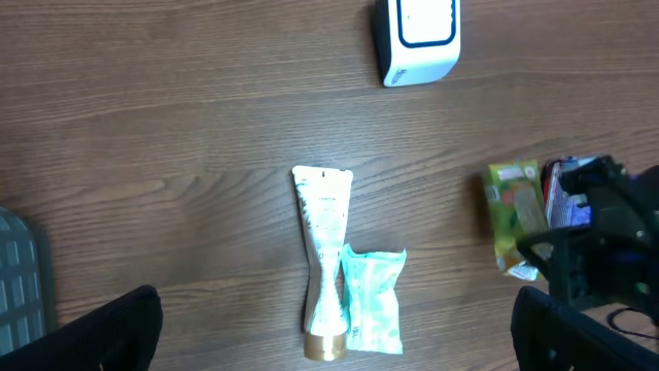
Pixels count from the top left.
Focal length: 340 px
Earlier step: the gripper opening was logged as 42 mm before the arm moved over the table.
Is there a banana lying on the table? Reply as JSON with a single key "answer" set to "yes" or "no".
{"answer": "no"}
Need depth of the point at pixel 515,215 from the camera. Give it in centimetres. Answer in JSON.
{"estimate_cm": 38.8}
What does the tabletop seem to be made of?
It seems to be made of wood, or something with a wood-grain finish.
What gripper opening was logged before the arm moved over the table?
The logged gripper opening was 42 mm.
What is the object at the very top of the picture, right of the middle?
It is a white, box-like object with rounded corners and a dark outline on its top.
